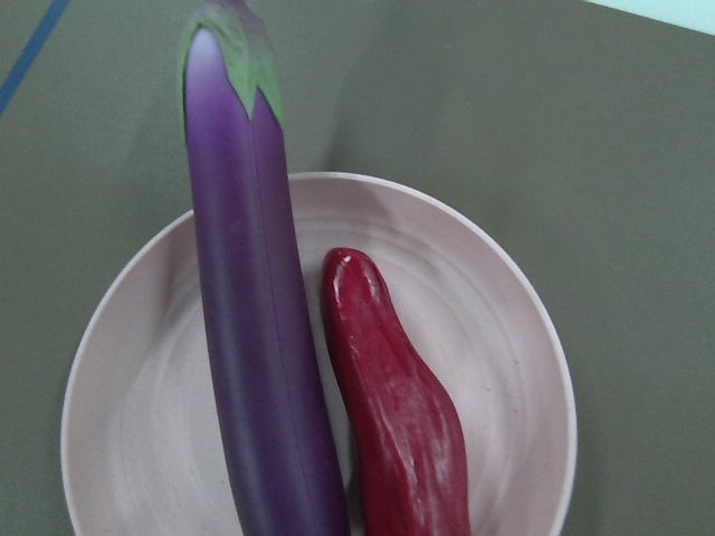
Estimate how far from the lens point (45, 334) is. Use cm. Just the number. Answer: 25.2
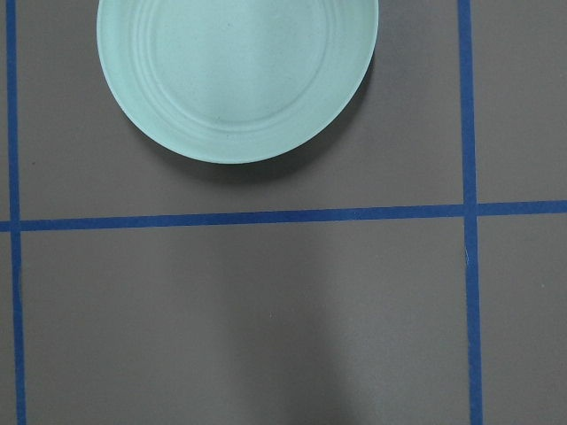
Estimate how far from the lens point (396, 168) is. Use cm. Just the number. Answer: 34.4
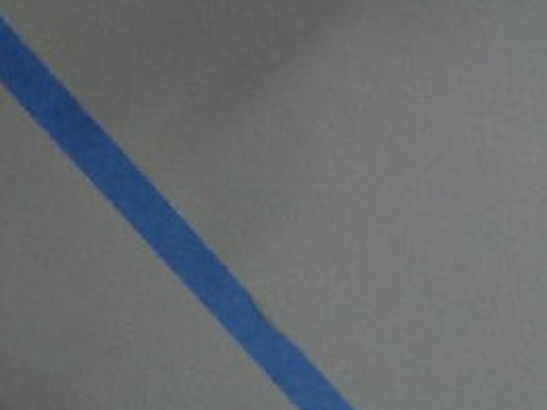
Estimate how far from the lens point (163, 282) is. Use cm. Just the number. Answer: 23.3
